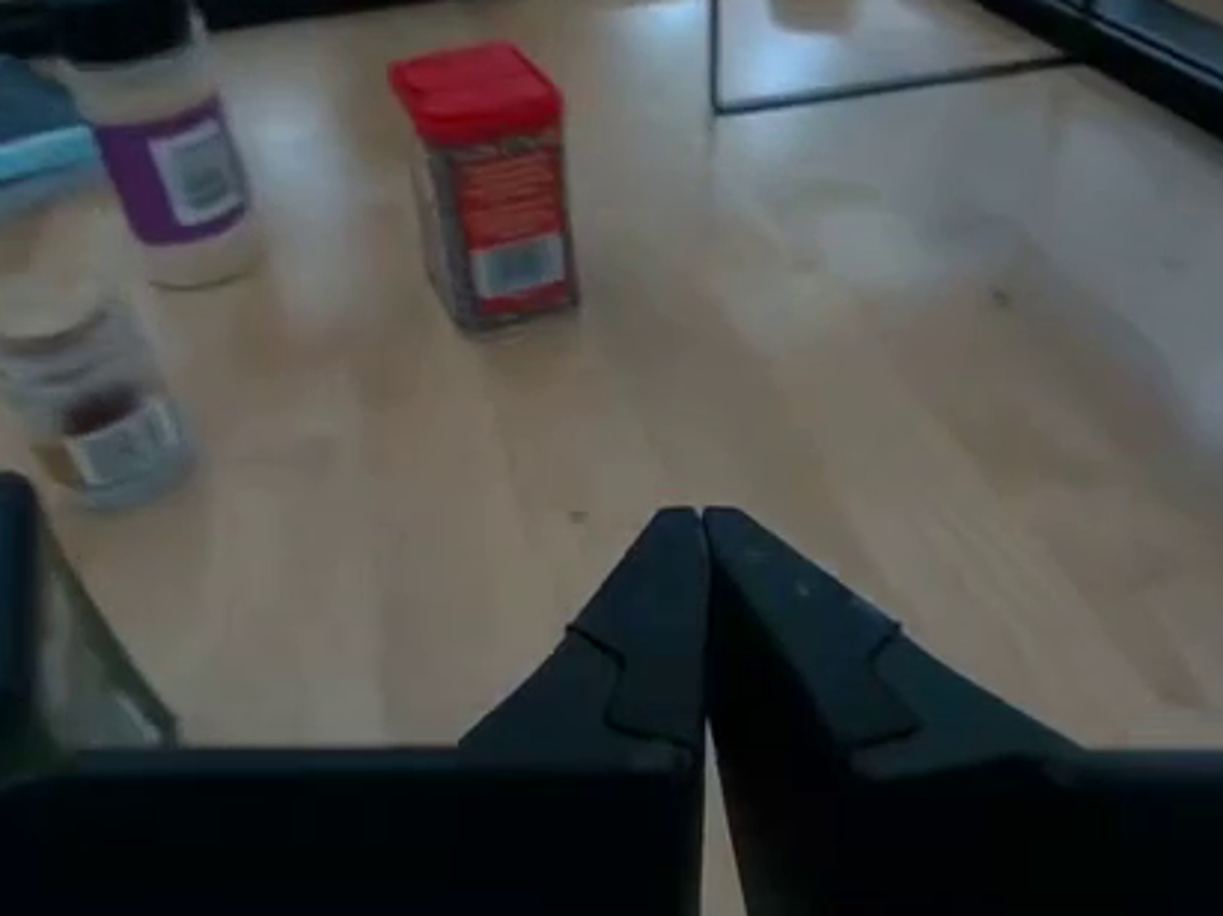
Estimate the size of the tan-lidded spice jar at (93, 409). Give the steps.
Real size ≈ 6.8 cm
Edge pixels: (35, 283), (137, 502)
Size in the image = √((137 − 35)² + (502 − 283)²) = 242 px
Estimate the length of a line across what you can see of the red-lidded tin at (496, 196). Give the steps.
Real size ≈ 9.3 cm
Edge pixels: (467, 49), (521, 317)
Size in the image = √((521 − 467)² + (317 − 49)²) = 273 px
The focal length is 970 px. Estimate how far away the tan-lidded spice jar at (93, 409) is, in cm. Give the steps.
Distance from the camera = focal length × real size / size in the image = 970 × 6.8 / 242 = 27.3 cm
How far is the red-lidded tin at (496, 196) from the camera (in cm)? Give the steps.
Distance from the camera = focal length × real size / size in the image = 970 × 9.3 / 273 = 33.0 cm
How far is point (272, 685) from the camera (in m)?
0.23
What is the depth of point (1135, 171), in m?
0.41
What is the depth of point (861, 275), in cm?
36.2
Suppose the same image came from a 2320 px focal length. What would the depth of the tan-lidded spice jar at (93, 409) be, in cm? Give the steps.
Distance from the camera = focal length × real size / size in the image = 2320 × 6.8 / 242 = 65.2 cm
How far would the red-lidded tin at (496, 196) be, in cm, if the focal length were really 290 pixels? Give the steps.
Distance from the camera = focal length × real size / size in the image = 290 × 9.3 / 273 = 9.9 cm
